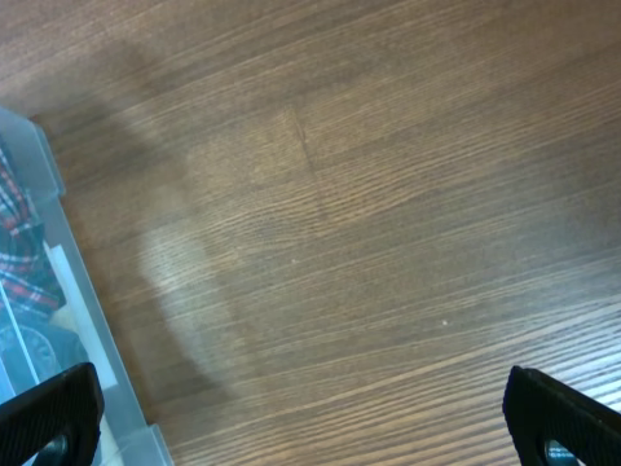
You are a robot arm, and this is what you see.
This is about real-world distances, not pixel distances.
Question: Any idea how far the spot at (271, 131) is from the spot at (232, 400)?
Answer: 21.3 centimeters.

Question: At what distance from the camera does the spot at (523, 69) appear?
Answer: 30.0 centimeters.

Question: distance camera the spot at (232, 400)
Answer: 33.2 centimeters.

Question: In three-dimensional space, how far apart are the spot at (604, 245) and the spot at (342, 175)?
Answer: 19.4 centimeters.

Question: In this picture, how far from the camera is the spot at (271, 131)?
Answer: 32.5 centimeters.

